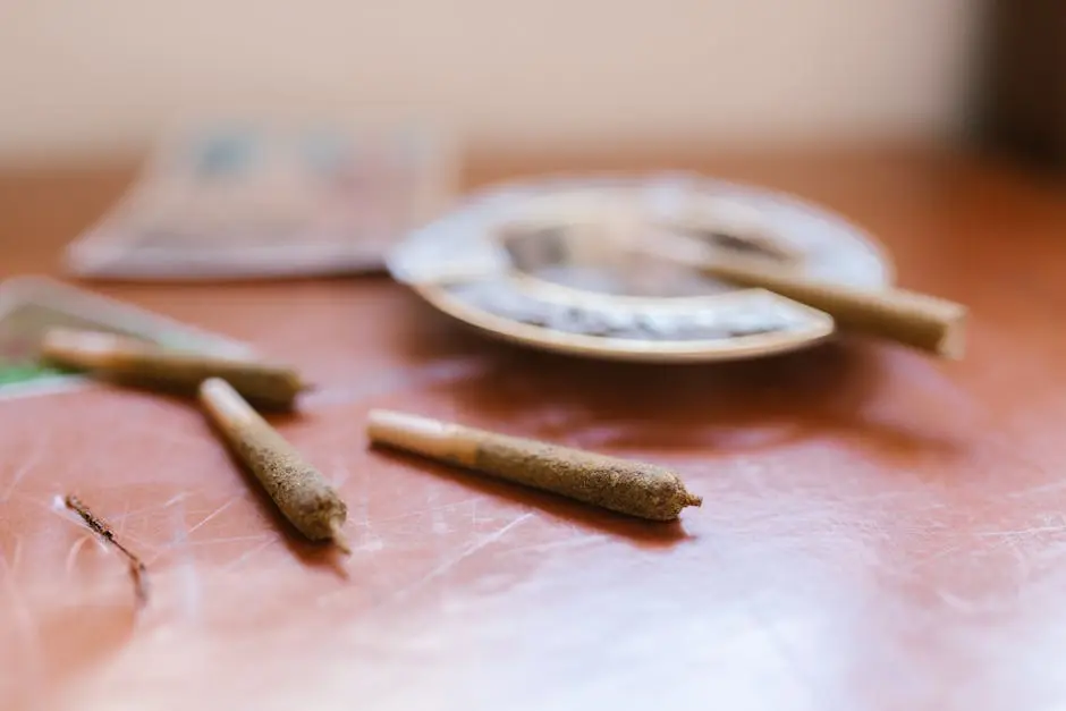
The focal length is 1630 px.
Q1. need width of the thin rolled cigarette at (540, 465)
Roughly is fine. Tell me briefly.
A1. About 1 centimetre.

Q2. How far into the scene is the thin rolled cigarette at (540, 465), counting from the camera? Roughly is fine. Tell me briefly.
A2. 37 centimetres, roughly.

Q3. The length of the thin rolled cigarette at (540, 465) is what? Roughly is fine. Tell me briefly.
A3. Probably 8 centimetres.

